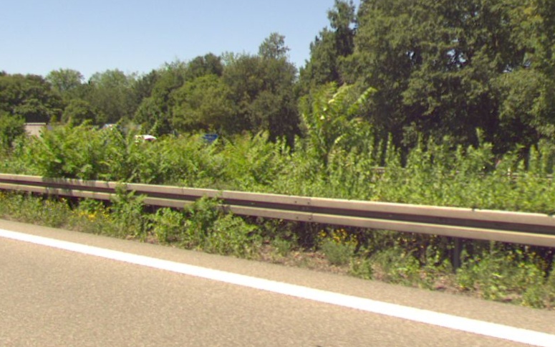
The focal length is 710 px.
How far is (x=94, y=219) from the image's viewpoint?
457 inches

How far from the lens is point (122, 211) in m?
11.4

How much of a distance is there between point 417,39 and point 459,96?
218 inches

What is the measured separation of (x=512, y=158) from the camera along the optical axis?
27.6 feet

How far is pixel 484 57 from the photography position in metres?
46.2

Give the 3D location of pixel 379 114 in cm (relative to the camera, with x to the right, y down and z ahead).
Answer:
(838, -465, 5736)

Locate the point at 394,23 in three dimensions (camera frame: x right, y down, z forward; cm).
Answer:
(921, -1141, 5474)

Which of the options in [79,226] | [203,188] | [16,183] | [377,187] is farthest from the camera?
[16,183]

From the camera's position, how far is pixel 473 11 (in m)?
48.3

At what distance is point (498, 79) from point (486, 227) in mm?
42080

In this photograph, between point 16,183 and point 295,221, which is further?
point 16,183

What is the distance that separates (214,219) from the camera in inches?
394

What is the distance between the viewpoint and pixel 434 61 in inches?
1953

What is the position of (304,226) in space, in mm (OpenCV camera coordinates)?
(422, 737, 10527)

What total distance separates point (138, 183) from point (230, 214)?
234cm

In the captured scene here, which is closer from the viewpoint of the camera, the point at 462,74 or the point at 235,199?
the point at 235,199

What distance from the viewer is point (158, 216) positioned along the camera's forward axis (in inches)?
431

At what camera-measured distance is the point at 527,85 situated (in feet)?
142

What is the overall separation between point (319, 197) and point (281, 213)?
2.34ft

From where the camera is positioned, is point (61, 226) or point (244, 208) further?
point (61, 226)

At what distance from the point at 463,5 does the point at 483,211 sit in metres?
44.4

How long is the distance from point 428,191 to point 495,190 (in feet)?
2.36

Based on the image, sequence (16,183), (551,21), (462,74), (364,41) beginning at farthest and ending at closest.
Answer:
(364,41), (462,74), (551,21), (16,183)
